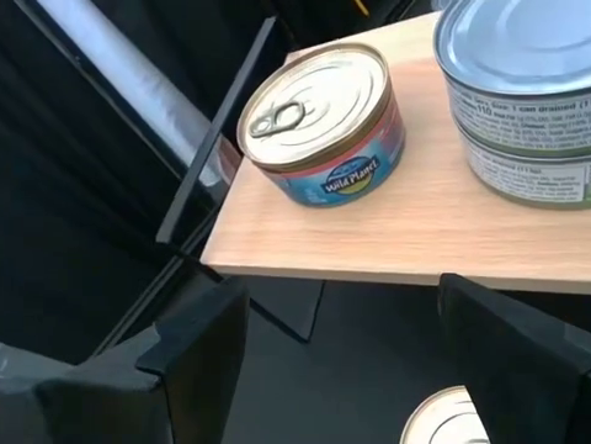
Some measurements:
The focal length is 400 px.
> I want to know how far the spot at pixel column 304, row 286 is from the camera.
~0.378 metres.
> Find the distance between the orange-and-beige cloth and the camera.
The camera can't see the orange-and-beige cloth from here.
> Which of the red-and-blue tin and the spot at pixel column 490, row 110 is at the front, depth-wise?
The spot at pixel column 490, row 110.
